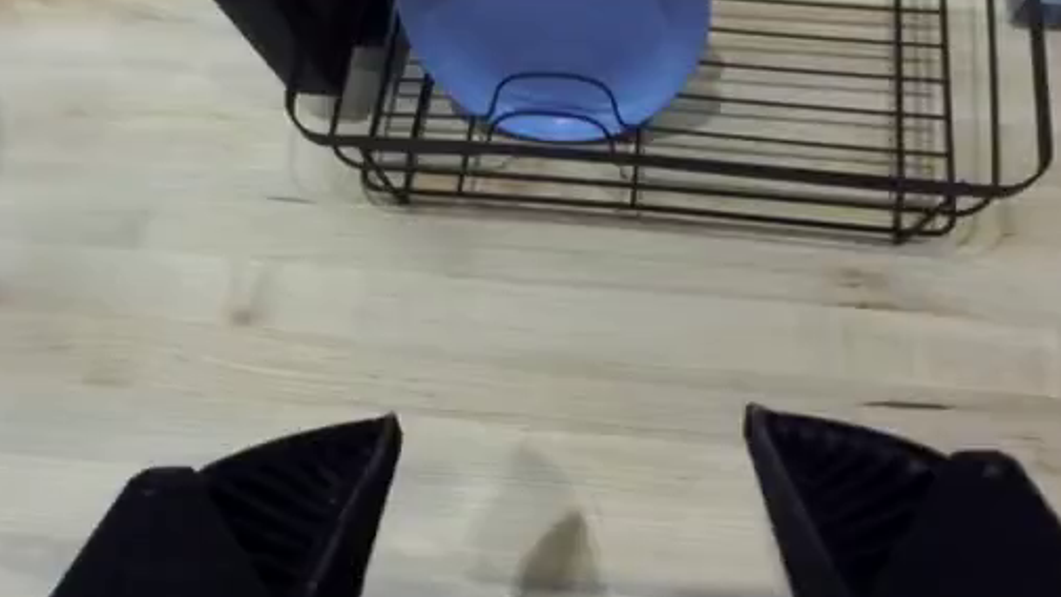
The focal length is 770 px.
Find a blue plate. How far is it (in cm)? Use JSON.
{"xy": [526, 51], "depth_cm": 47.0}
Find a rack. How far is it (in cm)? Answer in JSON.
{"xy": [839, 129], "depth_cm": 50.6}
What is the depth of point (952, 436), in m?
0.45
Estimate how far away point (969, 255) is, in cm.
47.8
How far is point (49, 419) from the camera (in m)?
0.47
